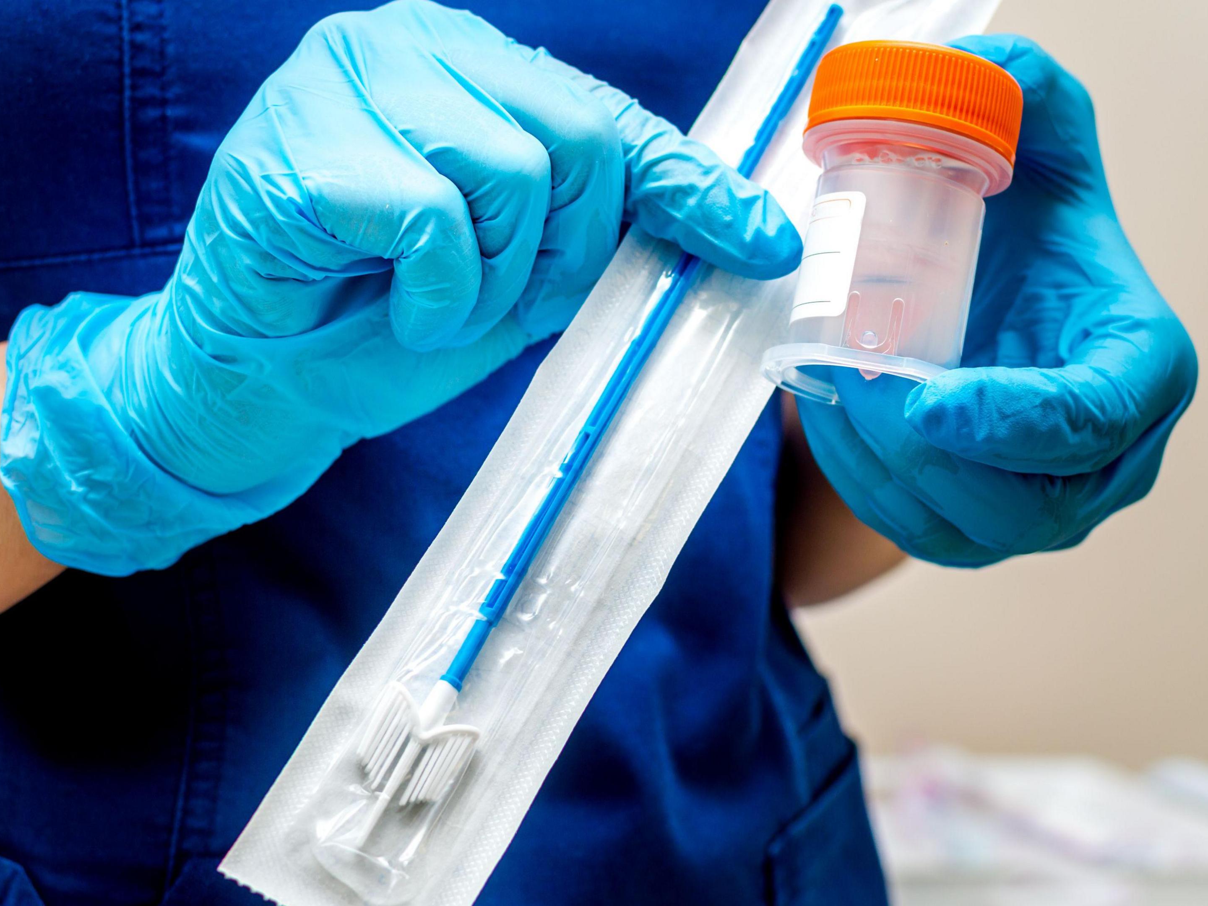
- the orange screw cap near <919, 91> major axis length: 0.041 m
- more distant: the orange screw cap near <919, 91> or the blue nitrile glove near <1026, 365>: The blue nitrile glove
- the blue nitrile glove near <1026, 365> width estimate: 0.082 m
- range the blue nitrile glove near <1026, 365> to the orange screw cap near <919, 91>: 0.112 m
